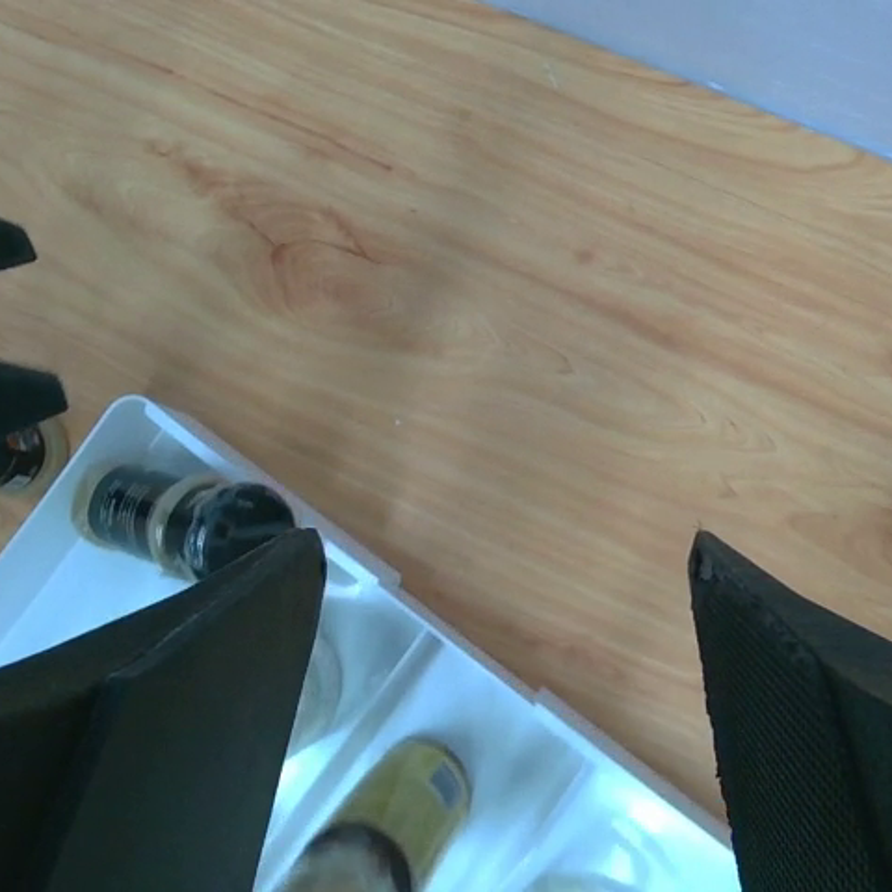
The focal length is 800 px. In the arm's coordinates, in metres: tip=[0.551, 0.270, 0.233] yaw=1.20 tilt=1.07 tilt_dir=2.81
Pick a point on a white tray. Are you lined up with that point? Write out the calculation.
White tray: at (578, 813)
Where the gripper would land if lowered vertically: (545, 579)
Gap right in the picture: about 0.014 m
Gap up in the picture: about -0.094 m
Picture right, in the arm's axes = (cos(yaw), sin(yaw)) = (cos(1.20), sin(1.20)) = (0.362, 0.932)
Picture up, in the arm's axes = (-sin(yaw), cos(yaw)) = (-0.932, 0.362)
Move = gap right * picture right + gap up * picture up = 0.014 * (0.362, 0.932) + (-0.094) * (-0.932, 0.362) = (0.093, -0.021) m
Goal = tip + move = (0.551, 0.270) + (0.093, -0.021) = (0.644, 0.249) m
Distance to move = sqrt(0.093^2 + (-0.021)^2) = 0.095 m
Lined up (within 0.02 m)? 0.095 >= 0.02, so no
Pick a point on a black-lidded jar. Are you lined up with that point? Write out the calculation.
Black-lidded jar: at (190, 521)
Where the gripper would land if lowered vertically: (545, 579)
Gap right in the picture: about -0.116 m
Gap up in the picture: about 0.017 m
Picture right, in the arm's axes = (cos(yaw), sin(yaw)) = (cos(1.20), sin(1.20)) = (0.362, 0.932)
Picture up, in the arm's axes = (-sin(yaw), cos(yaw)) = (-0.932, 0.362)
Move = gap right * picture right + gap up * picture up = -0.116 * (0.362, 0.932) + 0.017 * (-0.932, 0.362) = (-0.058, -0.102) m
Goal = tip + move = (0.551, 0.270) + (-0.058, -0.102) = (0.493, 0.168) m
Distance to move = sqrt((-0.058)^2 + (-0.102)^2) = 0.117 m
Lined up (within 0.02 m)? 0.117 >= 0.02, so no
